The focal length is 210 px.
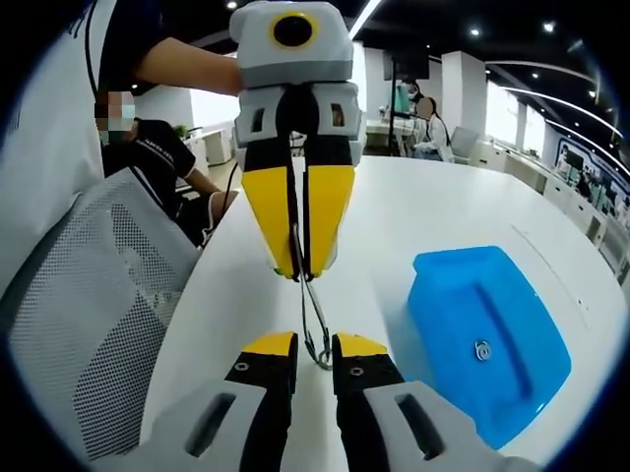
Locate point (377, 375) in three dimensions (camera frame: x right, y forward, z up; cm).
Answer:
(2.4, 6.7, -5.2)

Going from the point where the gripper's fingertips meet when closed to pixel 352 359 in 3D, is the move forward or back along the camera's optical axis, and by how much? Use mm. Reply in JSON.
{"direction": "back", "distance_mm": 47}

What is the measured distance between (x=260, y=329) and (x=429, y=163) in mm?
721

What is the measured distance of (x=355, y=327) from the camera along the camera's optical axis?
0.550 feet

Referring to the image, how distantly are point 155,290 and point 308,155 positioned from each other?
0.233 m

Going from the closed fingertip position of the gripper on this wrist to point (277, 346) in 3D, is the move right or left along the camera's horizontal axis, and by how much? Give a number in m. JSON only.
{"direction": "left", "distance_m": 0.022}

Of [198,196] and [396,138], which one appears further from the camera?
[396,138]

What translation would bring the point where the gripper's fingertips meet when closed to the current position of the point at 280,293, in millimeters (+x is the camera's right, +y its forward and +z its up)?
(-40, 76, 10)

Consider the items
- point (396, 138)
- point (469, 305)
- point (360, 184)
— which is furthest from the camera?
point (396, 138)

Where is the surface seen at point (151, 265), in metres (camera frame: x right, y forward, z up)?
(-0.200, 0.192, -0.030)

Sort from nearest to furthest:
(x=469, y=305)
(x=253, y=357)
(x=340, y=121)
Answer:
1. (x=253, y=357)
2. (x=340, y=121)
3. (x=469, y=305)

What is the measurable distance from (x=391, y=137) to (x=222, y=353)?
6.577 feet

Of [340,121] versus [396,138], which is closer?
[340,121]

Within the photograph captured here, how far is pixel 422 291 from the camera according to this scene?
151 millimetres

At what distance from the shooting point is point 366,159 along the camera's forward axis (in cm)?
61.6

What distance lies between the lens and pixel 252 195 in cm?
9.1

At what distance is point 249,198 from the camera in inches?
3.58

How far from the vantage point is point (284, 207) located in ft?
0.293

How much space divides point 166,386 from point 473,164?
3.913 meters

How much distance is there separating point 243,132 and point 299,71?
61mm

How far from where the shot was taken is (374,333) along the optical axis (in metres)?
0.161

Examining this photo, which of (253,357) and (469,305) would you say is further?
(469,305)

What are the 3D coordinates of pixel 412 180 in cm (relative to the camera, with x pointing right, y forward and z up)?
(23.7, 46.0, 15.0)

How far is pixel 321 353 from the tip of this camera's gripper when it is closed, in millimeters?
35

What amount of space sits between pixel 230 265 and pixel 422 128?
232.9cm

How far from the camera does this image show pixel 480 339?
13.3 centimetres

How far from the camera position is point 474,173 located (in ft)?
1.895
